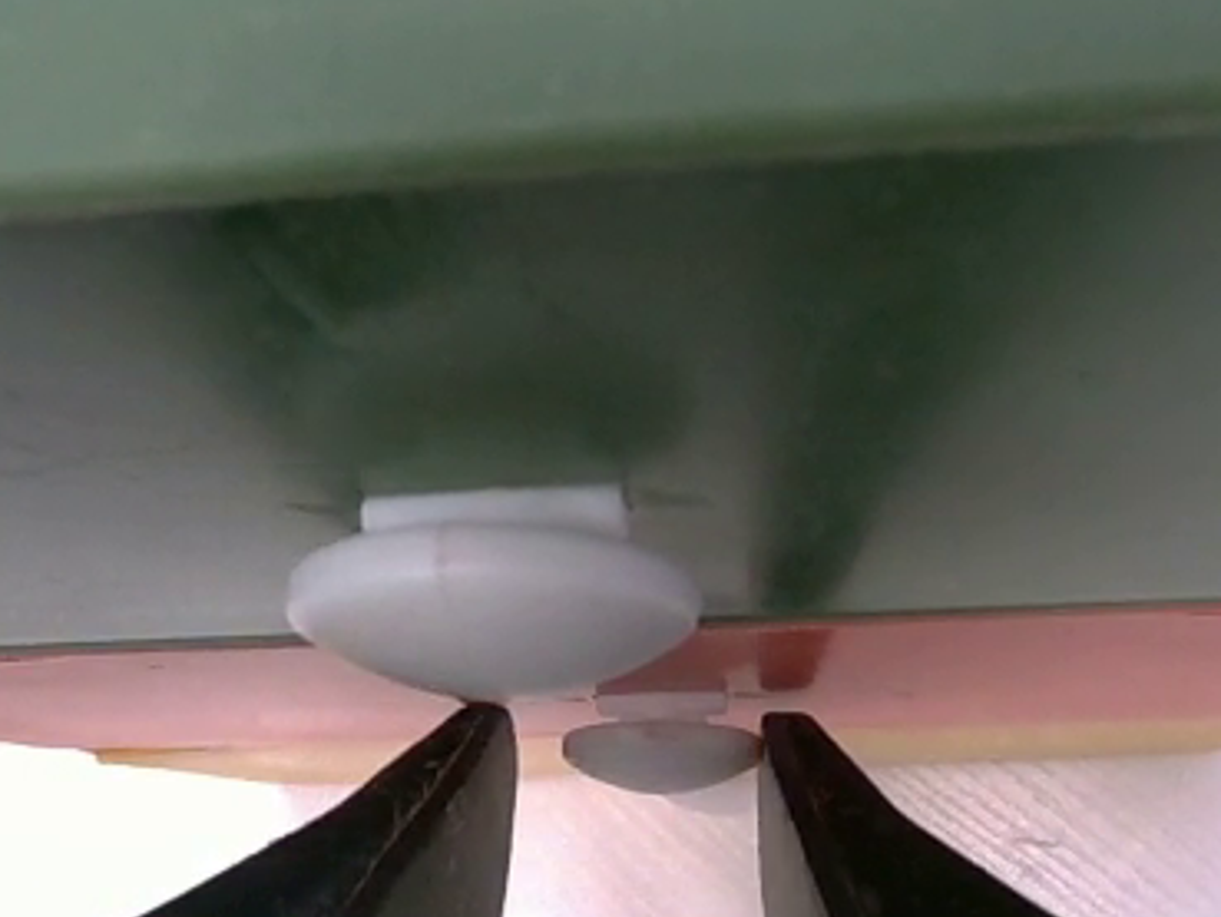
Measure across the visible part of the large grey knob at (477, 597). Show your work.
Actual span ~ 2.7 cm
Opposite edges: (285, 608), (695, 585)
Span in the image = sqrt((695 - 285)**2 + (608 - 585)**2) = 411 px
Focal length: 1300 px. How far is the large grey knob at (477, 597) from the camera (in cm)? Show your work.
Depth = focal length * actual span / span in the image = 1300 * 2.7 / 411 = 8.5 cm
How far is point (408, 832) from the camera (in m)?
0.103
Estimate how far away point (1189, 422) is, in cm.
6.6
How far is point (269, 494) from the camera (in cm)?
7.7
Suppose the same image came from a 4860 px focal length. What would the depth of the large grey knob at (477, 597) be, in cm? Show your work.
Depth = focal length * actual span / span in the image = 4860 * 2.7 / 411 = 31.9 cm
